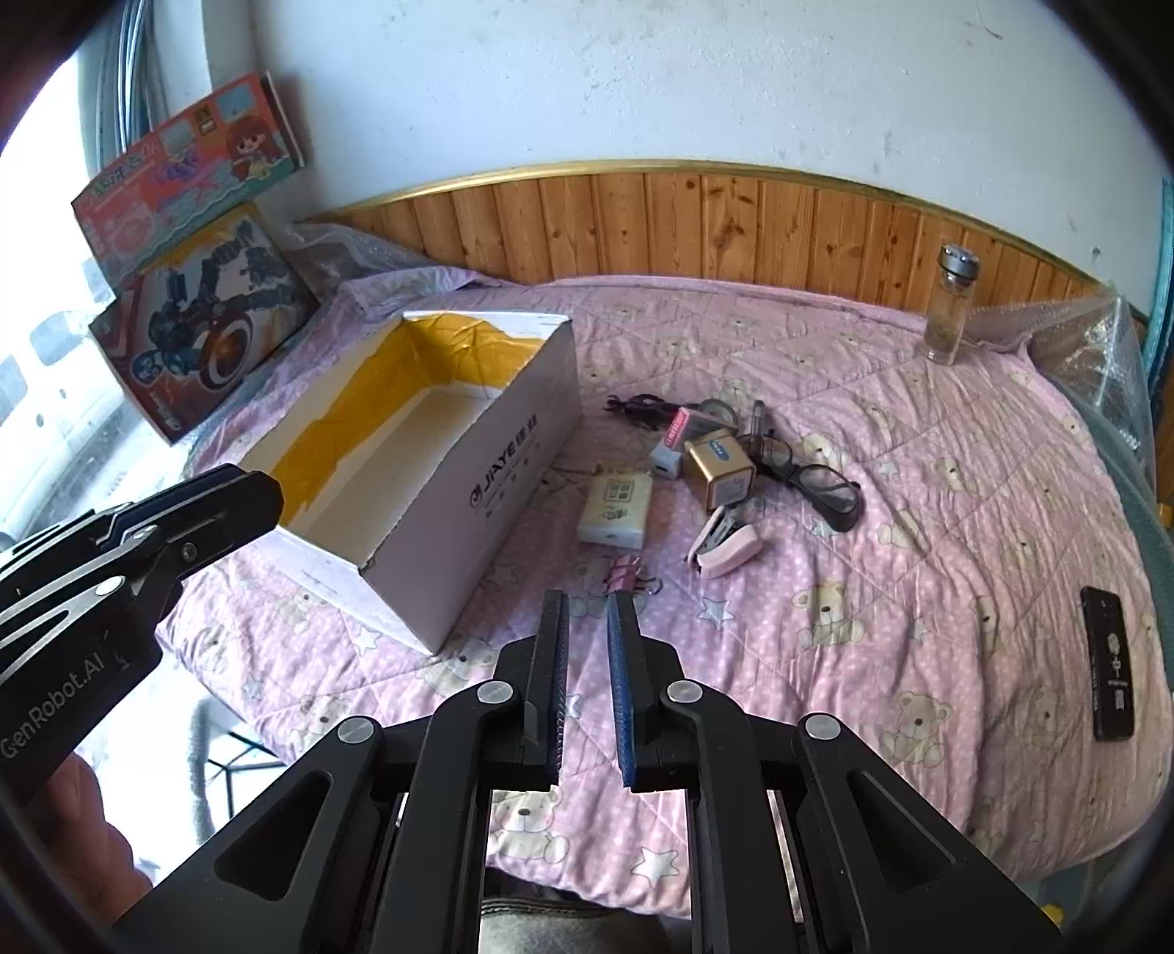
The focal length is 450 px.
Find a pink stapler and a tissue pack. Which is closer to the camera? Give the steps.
Pink stapler: pixel (726, 547), depth ≈ 33.4 cm
Tissue pack: pixel (616, 505), depth ≈ 37.1 cm
Depths: 33.4 < 37.1
Closer to the camera: pink stapler
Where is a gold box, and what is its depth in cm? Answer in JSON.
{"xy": [723, 470], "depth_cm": 35.9}
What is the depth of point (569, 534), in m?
0.387
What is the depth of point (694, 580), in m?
0.343
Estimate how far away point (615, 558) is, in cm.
36.5
